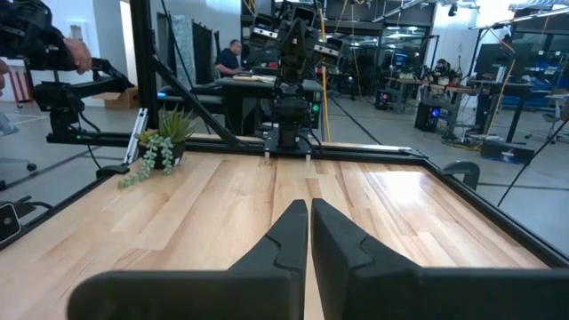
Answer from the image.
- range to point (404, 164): 77 cm
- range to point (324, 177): 65 cm
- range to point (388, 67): 575 cm
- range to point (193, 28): 526 cm
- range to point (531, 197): 275 cm
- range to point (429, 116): 511 cm
